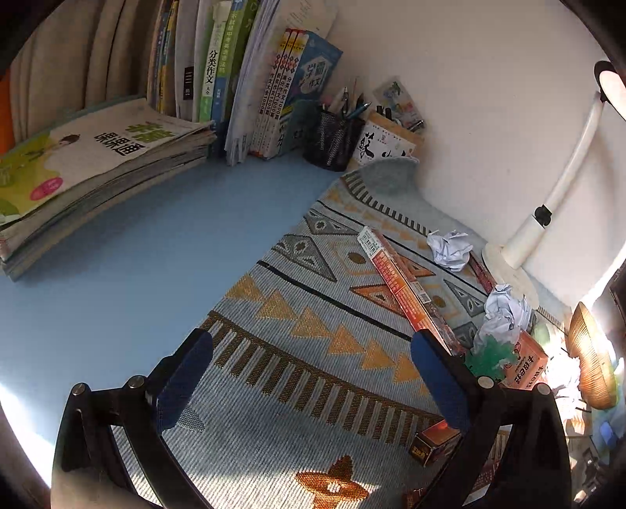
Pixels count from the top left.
| farther item, the spot at (251, 412) vs the spot at (238, 70) | the spot at (238, 70) |
| the spot at (241, 83) vs the spot at (139, 294) nearer | the spot at (139, 294) |
| deeper object, the spot at (295, 235) vs the spot at (267, 410) | the spot at (295, 235) |
| measured distance the spot at (251, 412) to the spot at (267, 410) | 0.3 inches |
| dist the spot at (295, 235) to the spot at (241, 83) | 7.7 inches |
